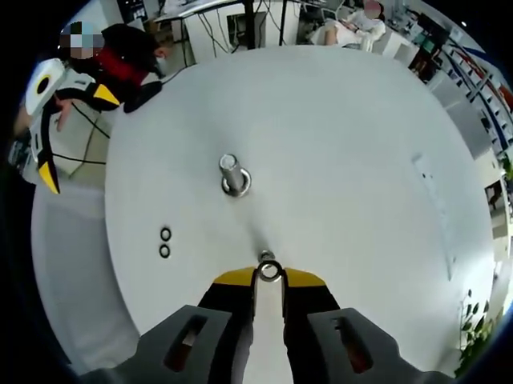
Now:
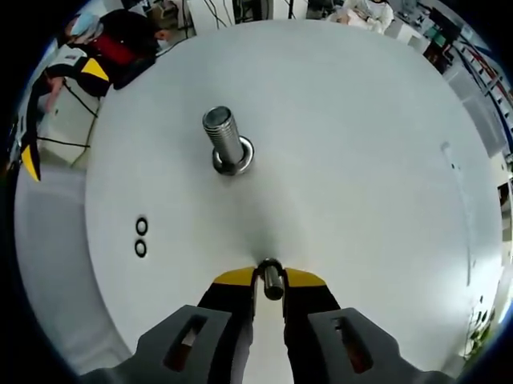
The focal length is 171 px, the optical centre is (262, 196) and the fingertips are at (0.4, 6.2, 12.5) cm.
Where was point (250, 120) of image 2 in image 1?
[248, 144]
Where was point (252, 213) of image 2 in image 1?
[251, 224]
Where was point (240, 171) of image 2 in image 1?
[242, 194]
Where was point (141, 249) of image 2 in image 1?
[165, 252]
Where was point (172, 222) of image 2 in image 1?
[191, 230]
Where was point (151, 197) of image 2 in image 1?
[167, 210]
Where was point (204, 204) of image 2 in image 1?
[215, 217]
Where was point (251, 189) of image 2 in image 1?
[250, 206]
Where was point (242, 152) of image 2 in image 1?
[243, 180]
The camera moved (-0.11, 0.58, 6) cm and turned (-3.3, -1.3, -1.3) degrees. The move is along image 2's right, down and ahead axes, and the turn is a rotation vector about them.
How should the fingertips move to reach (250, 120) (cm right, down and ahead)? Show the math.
In image 1: (248, 144)
Lens distortion: too large to triangulate
Depth by eye ~ 16.6 cm
Right of the camera ~ -1.3 cm
Down from the camera ~ -7.9 cm
Offset = (right, down, depth) - fingertips = (-1.3, -7.9, 16.6) - (0.4, 6.2, 12.5) = (-1.7, -14.1, 4.1) cm
Between the fingers? no
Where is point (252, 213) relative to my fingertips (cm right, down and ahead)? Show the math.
In image 1: (251, 224)
Lens distortion: small
With the camera's turn undone = (251, 224) rotated by (3.3, 1.3, 1.3) degrees = (254, 214)
Parallax in x = 254 - 252 = 2 px, too small to triangulate
Depth by eye ~ 14.4 cm
Right of the camera = (x - centre x) * depth / focal length = (252 - 262) * 14.4 / 171 = -0.8 cm
Down from the camera = (y - centre y) * depth / focal length = (213 - 196) * 14.4 / 171 = 1.4 cm
Offset = (right, down, depth) - fingertips = (-0.8, 1.4, 14.4) - (0.4, 6.2, 12.5) = (-1.2, -4.8, 1.9) cm
Between the fingers? no
